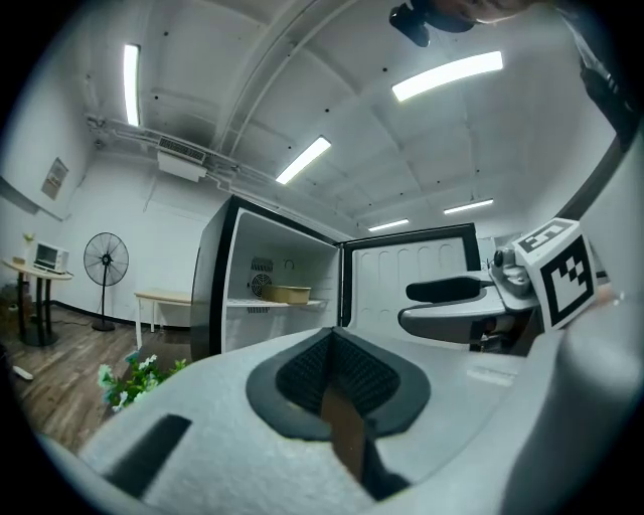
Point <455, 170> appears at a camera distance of 265cm.
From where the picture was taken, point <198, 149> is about 174cm away.
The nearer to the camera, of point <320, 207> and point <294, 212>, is point <294, 212>.
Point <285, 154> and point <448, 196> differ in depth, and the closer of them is point <285, 154>.
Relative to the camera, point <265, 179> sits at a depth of 311cm.
